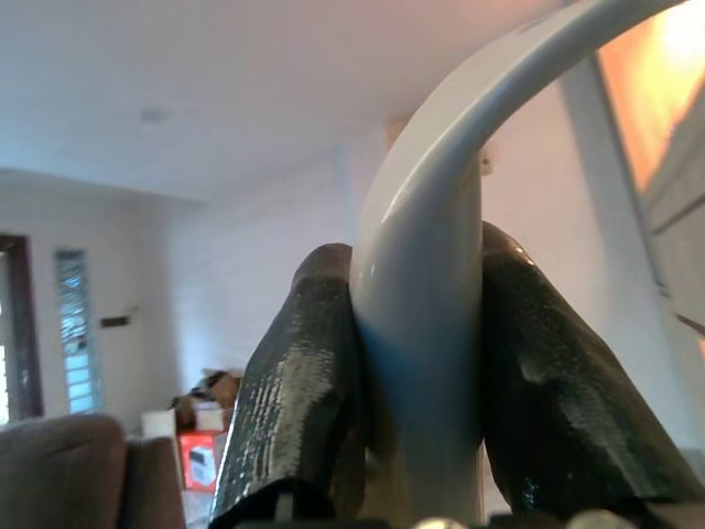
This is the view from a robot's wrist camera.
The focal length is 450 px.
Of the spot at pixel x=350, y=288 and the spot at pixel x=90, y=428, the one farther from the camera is the spot at pixel x=90, y=428.
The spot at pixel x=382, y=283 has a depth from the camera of 2.5 in.
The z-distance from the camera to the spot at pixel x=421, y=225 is 2.5 in.
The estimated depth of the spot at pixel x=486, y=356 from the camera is 2.7 in.
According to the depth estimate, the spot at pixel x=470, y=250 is 2.6 in from the camera.
